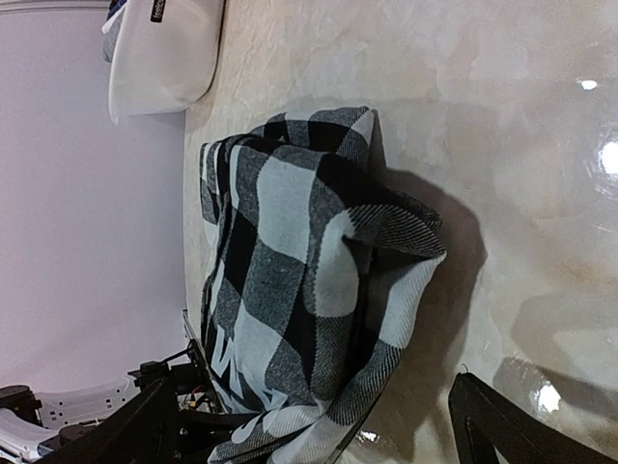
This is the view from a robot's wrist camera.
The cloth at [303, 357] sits 28 millimeters from the gripper's fingertips.
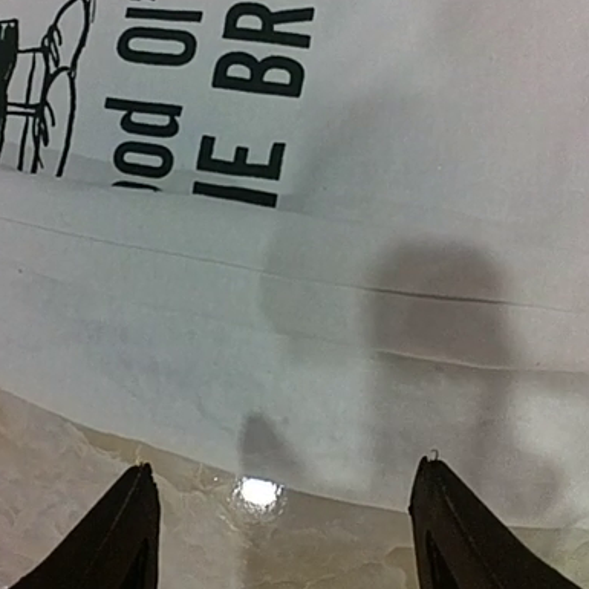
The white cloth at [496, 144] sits 118 millimeters from the gripper's fingertips.
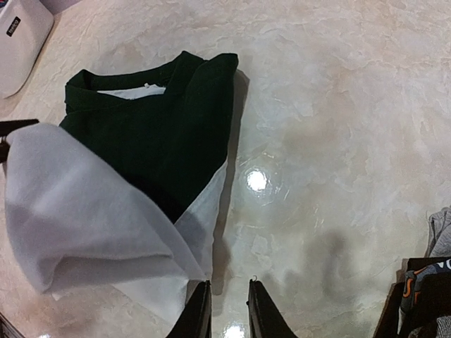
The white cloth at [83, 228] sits 65 millimeters from the gripper's fingertips.
